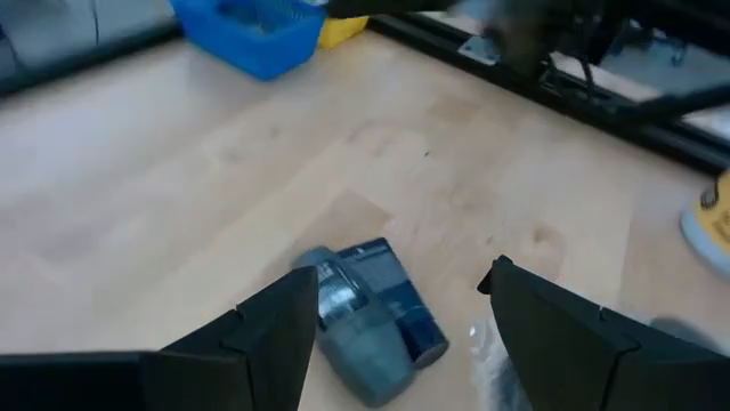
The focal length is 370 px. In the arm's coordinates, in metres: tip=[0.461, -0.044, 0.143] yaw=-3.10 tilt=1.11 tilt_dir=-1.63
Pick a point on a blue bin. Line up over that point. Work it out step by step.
Blue bin: pixel (249, 33)
Going straight down, the gripper lands at: (346, 394)
Error right in the image ≈ -0.117 m
Error up in the image ≈ 0.320 m
Image right, in the arm's axes = (cos(yaw), sin(yaw)) = (cos(-3.10), sin(-3.10)) = (-0.999, -0.042)
Image up, in the arm's axes = (-sin(yaw), cos(yaw)) = (0.042, -0.999)
Move = error right × image right + error up × image up = -0.117 × (-0.999, -0.042) + 0.320 × (0.042, -0.999) = (0.130, -0.315) m
Target = tip + move = (0.461, -0.044) + (0.130, -0.315) = (0.591, -0.359) m
Distance to move = √(0.130² + (-0.315)²) = 0.341 m
Lined up to begin with (within 0.02 m)? 0.341 ≥ 0.02, so no
